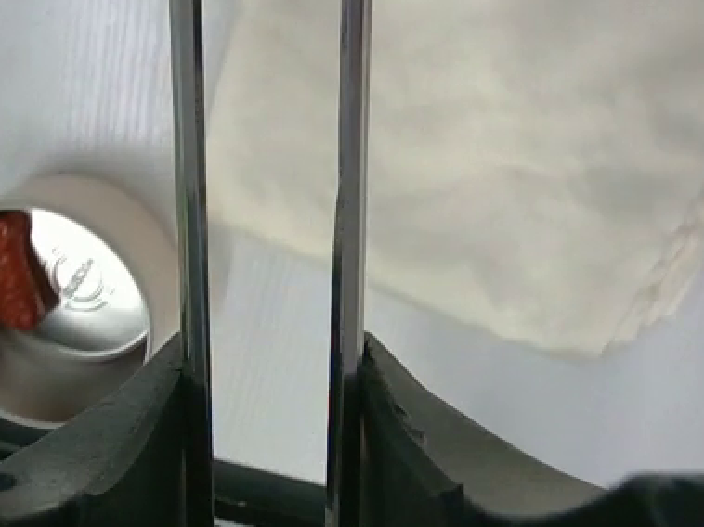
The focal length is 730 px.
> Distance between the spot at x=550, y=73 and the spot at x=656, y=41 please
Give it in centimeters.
4.3 cm
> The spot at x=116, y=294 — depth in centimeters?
38.0 cm
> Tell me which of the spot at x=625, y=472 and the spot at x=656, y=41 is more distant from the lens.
the spot at x=625, y=472
